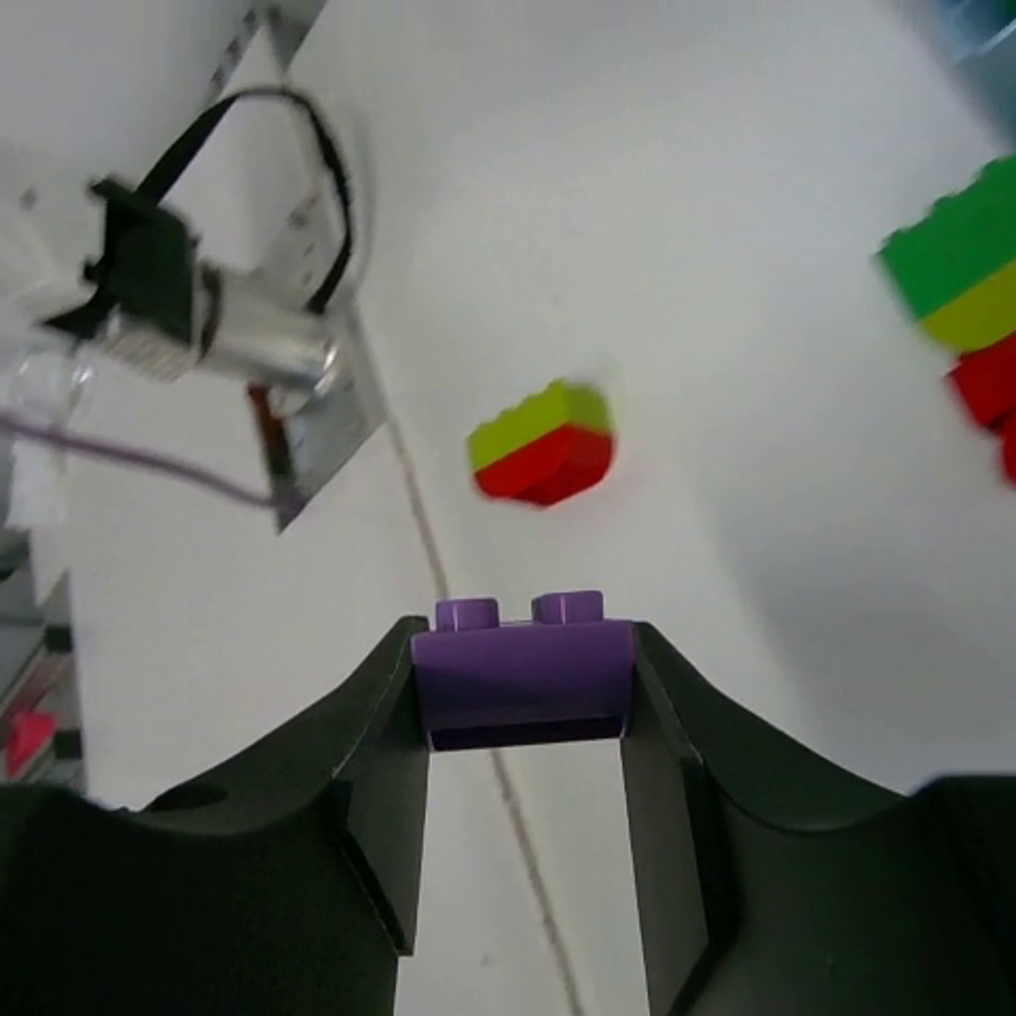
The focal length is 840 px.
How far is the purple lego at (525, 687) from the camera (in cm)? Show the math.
True size ≈ 1.9 cm
Endpoints: (521, 623), (530, 744)
Size in pixels = √((530 - 521)² + (744 - 623)²) = 121 px
Distance from the camera = focal length · true size / size in pixels = 840 · 1.9 / 121 = 13.2 cm
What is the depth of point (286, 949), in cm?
6.0
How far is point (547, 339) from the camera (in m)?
0.410
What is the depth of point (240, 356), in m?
0.496
